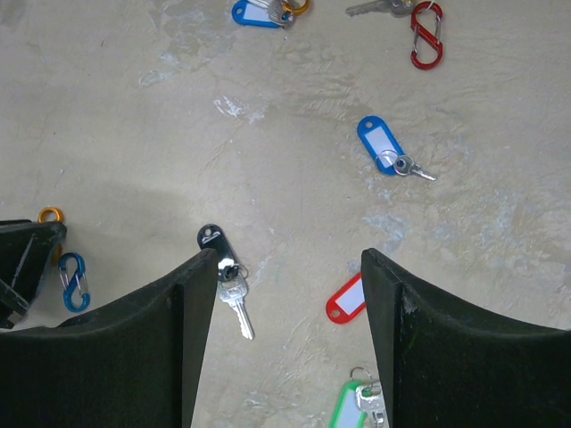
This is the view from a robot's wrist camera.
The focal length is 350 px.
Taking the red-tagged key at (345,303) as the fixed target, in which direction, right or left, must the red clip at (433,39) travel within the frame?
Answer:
left
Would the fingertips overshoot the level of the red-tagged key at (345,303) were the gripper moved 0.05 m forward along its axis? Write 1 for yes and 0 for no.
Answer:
1
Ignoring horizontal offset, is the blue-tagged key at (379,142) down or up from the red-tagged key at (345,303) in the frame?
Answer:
up
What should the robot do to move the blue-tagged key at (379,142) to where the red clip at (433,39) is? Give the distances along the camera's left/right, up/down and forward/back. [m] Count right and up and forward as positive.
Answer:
0.040, 0.076, -0.004
